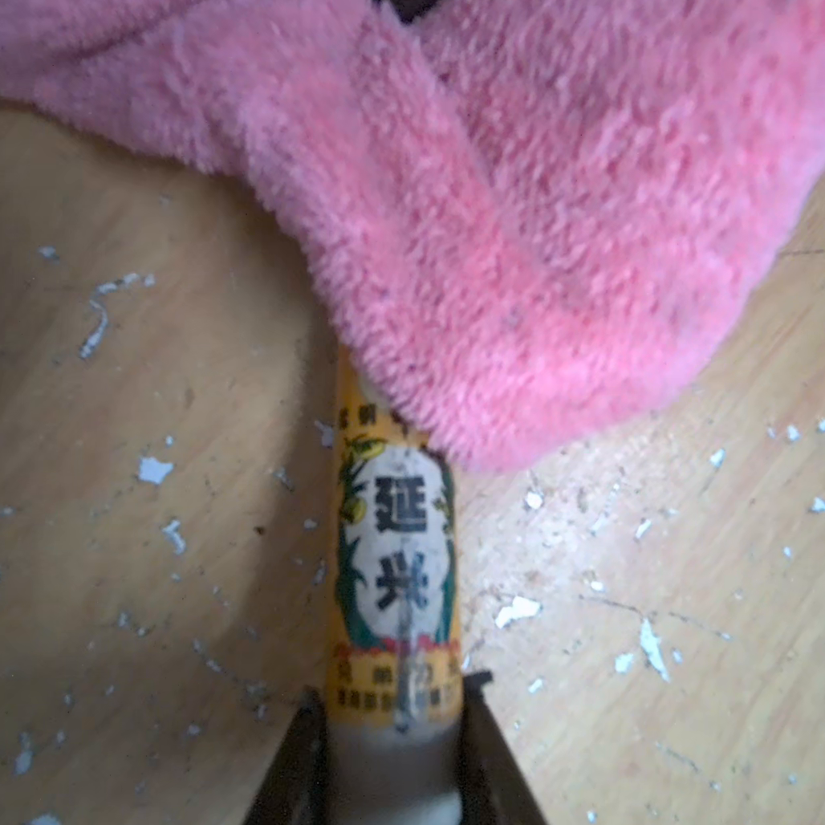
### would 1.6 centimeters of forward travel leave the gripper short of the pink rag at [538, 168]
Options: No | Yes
Yes

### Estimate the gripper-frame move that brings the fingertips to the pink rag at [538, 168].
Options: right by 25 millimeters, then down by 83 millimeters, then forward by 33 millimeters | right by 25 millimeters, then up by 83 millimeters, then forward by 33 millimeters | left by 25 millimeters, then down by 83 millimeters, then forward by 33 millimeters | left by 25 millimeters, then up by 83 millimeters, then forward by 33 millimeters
right by 25 millimeters, then up by 83 millimeters, then forward by 33 millimeters

